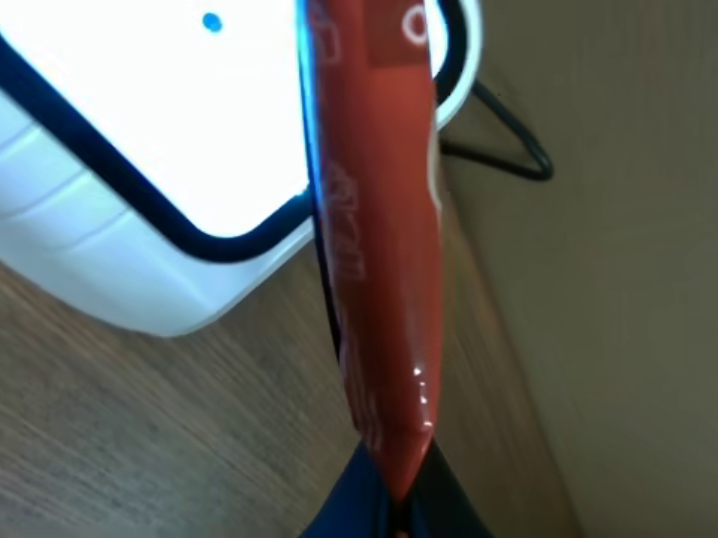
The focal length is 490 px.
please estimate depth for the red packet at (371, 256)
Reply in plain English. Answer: The red packet at (371, 256) sits 63 mm from the camera.
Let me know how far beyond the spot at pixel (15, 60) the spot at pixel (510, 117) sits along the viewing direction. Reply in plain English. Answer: Subtracting the depth of the spot at pixel (15, 60) from that of the spot at pixel (510, 117) gives 130 mm.
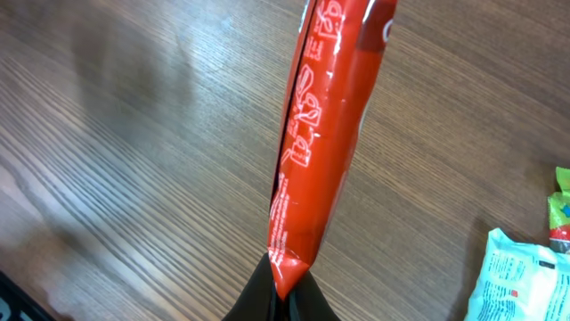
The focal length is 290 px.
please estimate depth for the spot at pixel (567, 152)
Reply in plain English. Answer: The spot at pixel (567, 152) sits 276 mm from the camera.
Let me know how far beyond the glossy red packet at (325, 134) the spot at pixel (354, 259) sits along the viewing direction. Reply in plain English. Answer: Subtracting the depth of the glossy red packet at (325, 134) from that of the spot at pixel (354, 259) gives 237 mm.
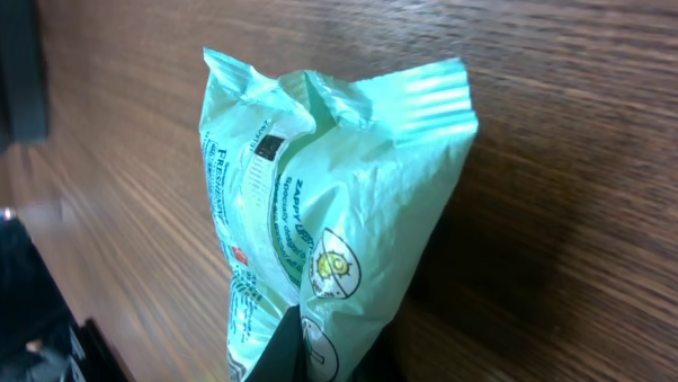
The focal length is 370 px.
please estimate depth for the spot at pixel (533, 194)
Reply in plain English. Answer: The spot at pixel (533, 194) sits 77 mm from the camera.
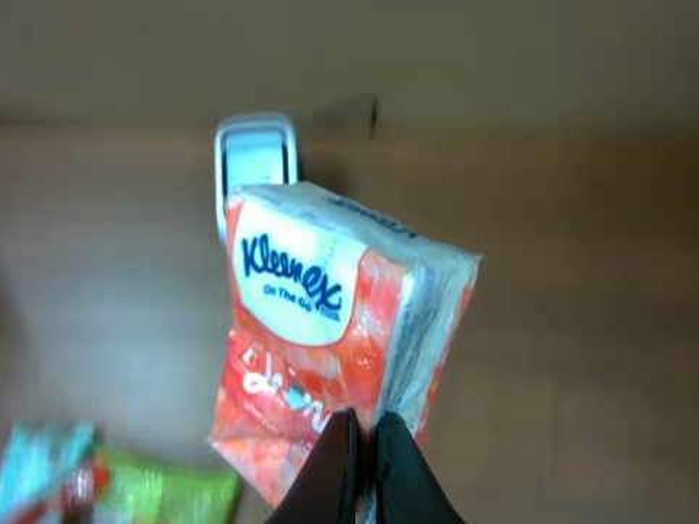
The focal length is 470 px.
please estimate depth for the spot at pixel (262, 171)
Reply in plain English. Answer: The spot at pixel (262, 171) sits 501 mm from the camera.
